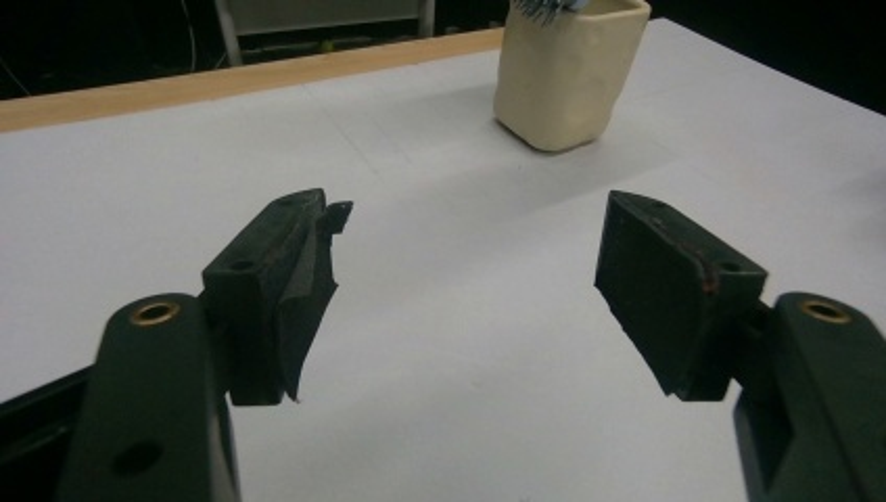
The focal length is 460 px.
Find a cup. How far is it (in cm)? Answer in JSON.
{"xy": [569, 67], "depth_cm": 31.4}
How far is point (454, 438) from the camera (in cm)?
20.4
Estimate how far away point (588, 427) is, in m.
0.212
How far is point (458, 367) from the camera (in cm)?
22.9
